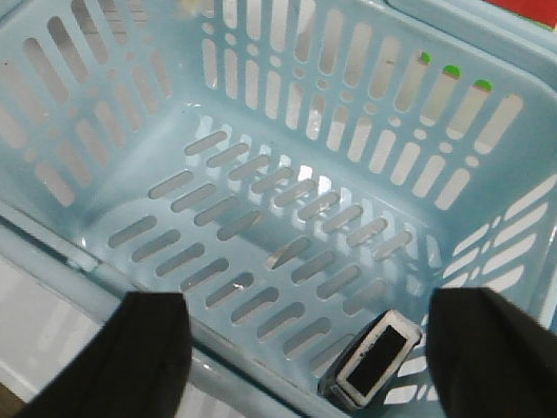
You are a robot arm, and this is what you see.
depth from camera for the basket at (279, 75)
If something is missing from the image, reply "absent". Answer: Roughly 14.8 in.
